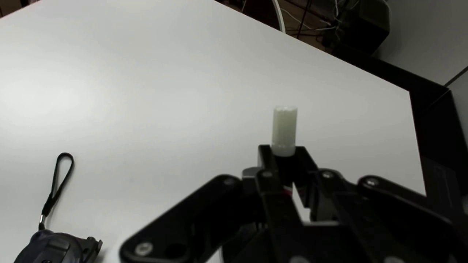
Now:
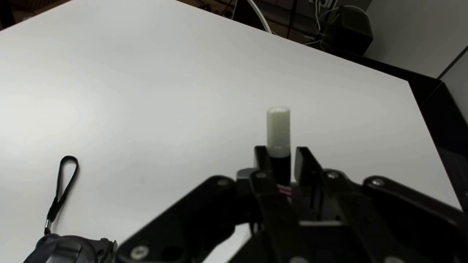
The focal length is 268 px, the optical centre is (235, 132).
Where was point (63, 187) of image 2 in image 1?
[58, 184]
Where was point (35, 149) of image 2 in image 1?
[35, 143]
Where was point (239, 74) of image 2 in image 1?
[238, 75]
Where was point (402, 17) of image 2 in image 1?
[422, 13]
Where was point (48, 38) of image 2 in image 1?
[54, 25]
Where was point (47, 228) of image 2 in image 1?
[41, 224]
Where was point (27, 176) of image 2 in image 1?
[26, 170]
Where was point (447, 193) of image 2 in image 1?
hidden
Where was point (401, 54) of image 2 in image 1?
[415, 53]
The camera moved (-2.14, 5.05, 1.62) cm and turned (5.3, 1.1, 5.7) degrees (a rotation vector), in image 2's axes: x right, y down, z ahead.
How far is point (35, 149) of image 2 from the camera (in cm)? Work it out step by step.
Match in image 1: (35, 143)
Lens distortion: small
With the camera's turn undone = (35, 143) rotated by (-5.3, -1.1, -5.7) degrees = (28, 189)
Shift in y = 189 − 149 = 40 px
Pixels from centre = 189 − 132 = 57 px
Depth = (focal length × move down − pixels from centre × move ahead) / shift = (268 × 5.05 − 57 × 1.62) / 40 = (1353.4 − 92.34) / 40 = 1261.06 / 40 = 31.5 cm
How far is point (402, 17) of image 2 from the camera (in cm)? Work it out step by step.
Match in image 1: (422, 13)
Lens distortion: small
With the camera's turn undone = (422, 13) rotated by (-5.3, -1.1, -5.7) degrees = (397, 26)
Shift in y = 26 − 17 = 9 px, too small to triangulate
Estimated depth ≈ 165.2 cm
